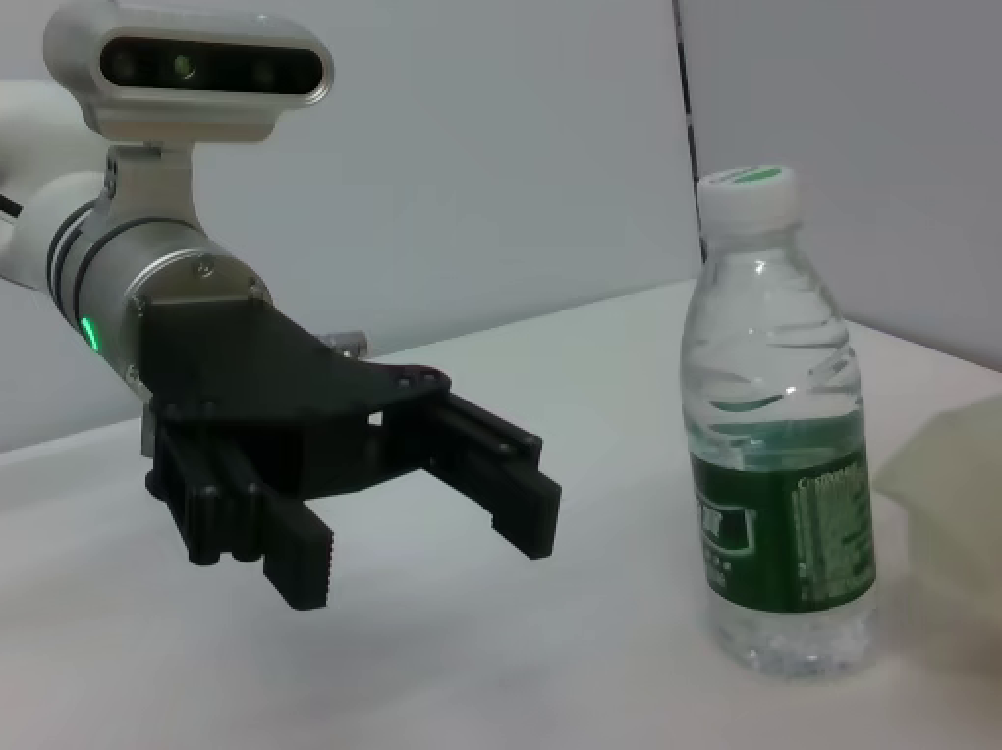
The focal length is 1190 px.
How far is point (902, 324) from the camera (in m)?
0.735
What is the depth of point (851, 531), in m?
0.407
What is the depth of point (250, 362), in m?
0.332
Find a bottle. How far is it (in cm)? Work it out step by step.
Position in the image: (777, 476)
Edges: (751, 167), (797, 675)
Size in pixels = sqrt((797 - 751)^2 + (675 - 167)^2) = 510 px
Actual size ≈ 17.9 cm
Distance from the camera = focal length * actual size / size in pixels = 1190 * 17.9 / 510 = 41.8 cm
